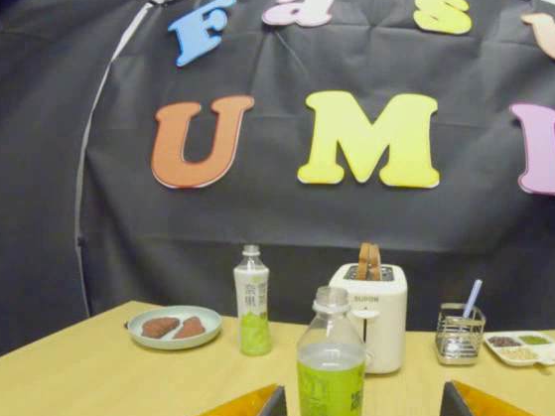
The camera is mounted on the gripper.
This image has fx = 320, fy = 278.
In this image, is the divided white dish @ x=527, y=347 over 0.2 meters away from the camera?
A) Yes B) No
A
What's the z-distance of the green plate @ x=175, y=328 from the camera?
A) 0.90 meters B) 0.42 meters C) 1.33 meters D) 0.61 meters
D
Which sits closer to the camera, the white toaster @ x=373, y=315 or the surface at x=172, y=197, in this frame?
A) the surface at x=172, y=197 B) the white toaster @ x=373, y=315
B
